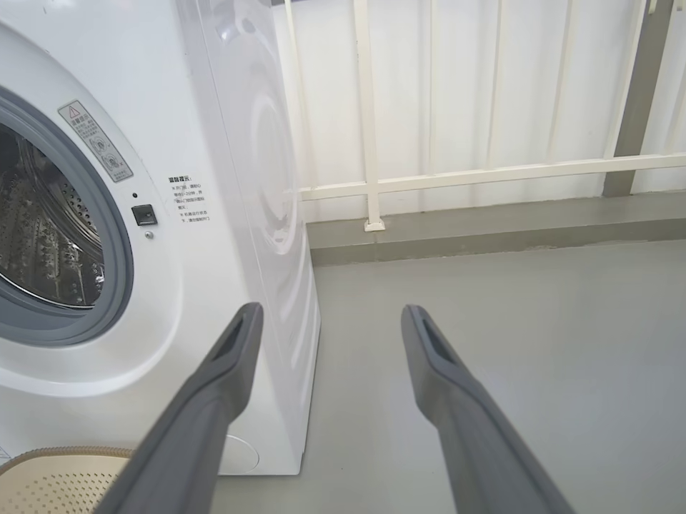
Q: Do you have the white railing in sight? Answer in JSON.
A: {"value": true}
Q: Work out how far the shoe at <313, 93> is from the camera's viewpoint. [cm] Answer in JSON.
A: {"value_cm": null}
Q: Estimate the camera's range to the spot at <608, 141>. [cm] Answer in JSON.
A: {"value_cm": 112}
